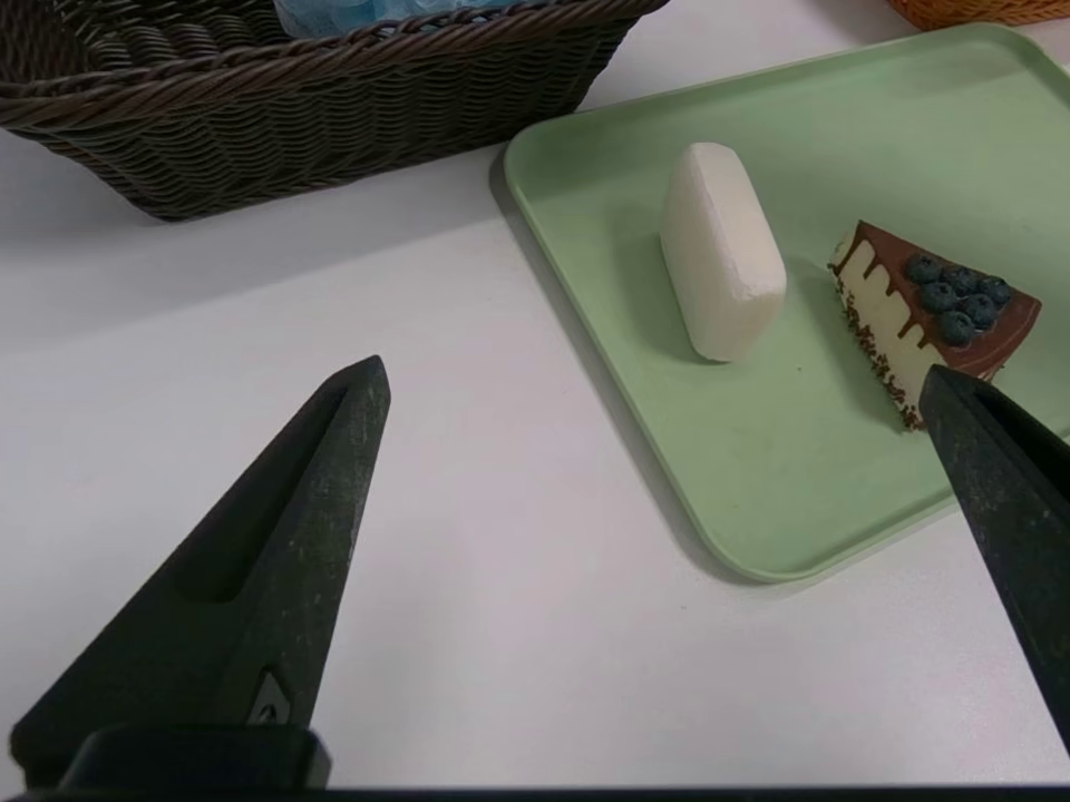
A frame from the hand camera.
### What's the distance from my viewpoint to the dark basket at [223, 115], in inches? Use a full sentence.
In this image, the depth of the dark basket at [223, 115] is roughly 11.0in.

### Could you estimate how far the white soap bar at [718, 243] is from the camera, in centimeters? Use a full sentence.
Seen from the camera, the white soap bar at [718, 243] lies at a depth of 29.8cm.

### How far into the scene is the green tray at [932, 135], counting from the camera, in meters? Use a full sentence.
The green tray at [932, 135] is at a depth of 0.435m.

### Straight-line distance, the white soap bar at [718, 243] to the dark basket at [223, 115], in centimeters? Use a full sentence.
The estimated distance from the dark basket at [223, 115] to the white soap bar at [718, 243] is 20.3cm.

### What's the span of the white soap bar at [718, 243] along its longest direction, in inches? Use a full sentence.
Tip to tip, the white soap bar at [718, 243] measures about 3.6in.

